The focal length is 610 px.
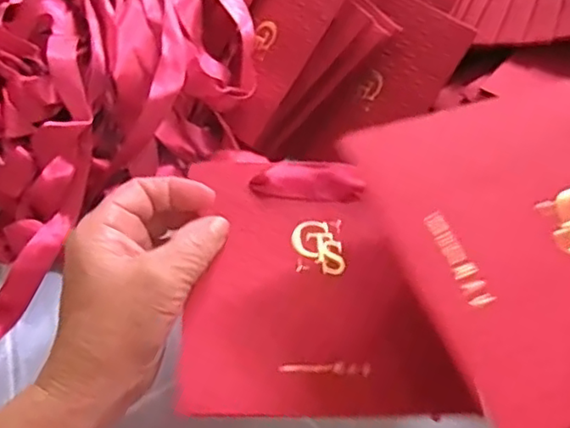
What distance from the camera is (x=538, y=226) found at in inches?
10.81

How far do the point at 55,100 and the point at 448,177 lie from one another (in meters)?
0.271

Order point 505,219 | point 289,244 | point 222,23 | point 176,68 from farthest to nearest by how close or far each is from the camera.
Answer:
1. point 222,23
2. point 176,68
3. point 289,244
4. point 505,219

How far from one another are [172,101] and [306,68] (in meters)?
0.096

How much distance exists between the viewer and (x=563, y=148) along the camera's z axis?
29.9cm

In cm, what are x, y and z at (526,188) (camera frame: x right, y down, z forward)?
(10.7, -1.2, 28.3)

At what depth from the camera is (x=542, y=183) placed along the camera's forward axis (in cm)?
28.6

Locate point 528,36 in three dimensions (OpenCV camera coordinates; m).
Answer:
(0.169, -0.125, 0.436)

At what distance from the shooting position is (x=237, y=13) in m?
0.453

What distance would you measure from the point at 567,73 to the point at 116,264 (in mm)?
337

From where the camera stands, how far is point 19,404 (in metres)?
0.271

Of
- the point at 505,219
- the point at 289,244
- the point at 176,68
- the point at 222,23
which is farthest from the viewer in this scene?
the point at 222,23

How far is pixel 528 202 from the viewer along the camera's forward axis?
0.917 ft

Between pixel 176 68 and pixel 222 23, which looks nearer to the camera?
pixel 176 68

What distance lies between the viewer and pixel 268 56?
445 mm

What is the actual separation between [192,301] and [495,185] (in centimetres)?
15.0

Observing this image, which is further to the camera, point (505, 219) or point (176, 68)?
point (176, 68)

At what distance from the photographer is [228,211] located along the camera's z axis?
32.7cm

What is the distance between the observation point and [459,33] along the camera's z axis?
0.436 m

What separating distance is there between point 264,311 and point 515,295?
0.374 ft

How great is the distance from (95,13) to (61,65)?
0.201 feet

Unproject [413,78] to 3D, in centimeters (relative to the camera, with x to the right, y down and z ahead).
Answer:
(8.9, -9.7, 43.7)

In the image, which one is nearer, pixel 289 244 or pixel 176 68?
pixel 289 244
